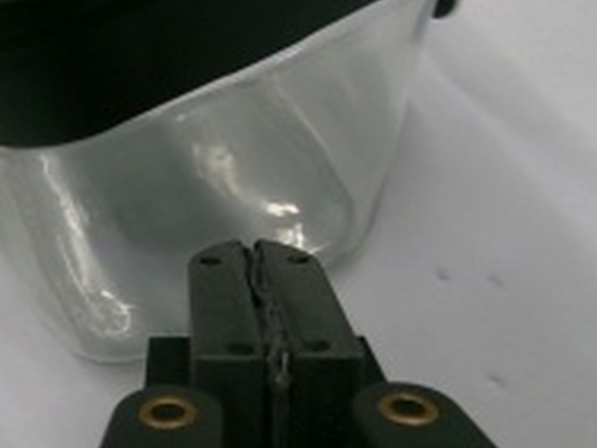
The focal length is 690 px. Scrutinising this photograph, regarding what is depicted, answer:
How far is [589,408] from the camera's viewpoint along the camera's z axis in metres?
0.13

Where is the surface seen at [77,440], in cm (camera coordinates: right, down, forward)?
(-4.0, 4.0, 12.0)

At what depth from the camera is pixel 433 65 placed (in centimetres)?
17.7

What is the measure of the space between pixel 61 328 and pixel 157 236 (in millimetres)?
28

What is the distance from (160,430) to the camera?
0.07 metres

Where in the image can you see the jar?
[154, 109]

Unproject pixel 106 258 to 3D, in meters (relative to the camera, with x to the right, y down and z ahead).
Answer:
(-0.040, 0.007, 0.141)

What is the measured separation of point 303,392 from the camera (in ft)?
0.24

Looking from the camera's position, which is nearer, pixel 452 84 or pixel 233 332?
pixel 233 332

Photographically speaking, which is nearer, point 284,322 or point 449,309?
point 284,322

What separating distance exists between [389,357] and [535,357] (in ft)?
0.09

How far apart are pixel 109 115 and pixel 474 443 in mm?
53

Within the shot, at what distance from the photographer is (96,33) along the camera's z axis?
7.1cm

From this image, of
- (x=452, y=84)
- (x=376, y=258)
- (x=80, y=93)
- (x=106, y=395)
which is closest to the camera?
(x=80, y=93)

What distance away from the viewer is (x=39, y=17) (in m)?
0.07

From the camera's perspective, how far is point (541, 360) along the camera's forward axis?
5.38 inches

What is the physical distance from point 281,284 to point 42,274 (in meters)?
0.07

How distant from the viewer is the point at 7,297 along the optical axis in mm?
135
